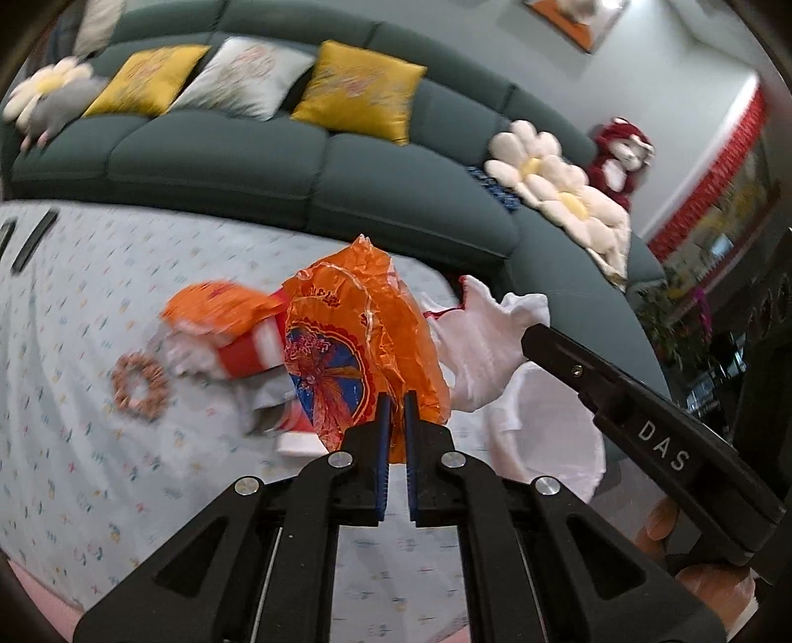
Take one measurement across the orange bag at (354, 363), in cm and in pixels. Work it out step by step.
Real size: about 7.2 cm
Edges: (298, 394), (427, 324)
Size in the image = sqrt((427 - 298)^2 + (394 - 324)^2) = 147 px
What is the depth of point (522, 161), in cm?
122.9
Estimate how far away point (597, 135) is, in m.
1.349
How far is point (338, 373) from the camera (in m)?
0.134
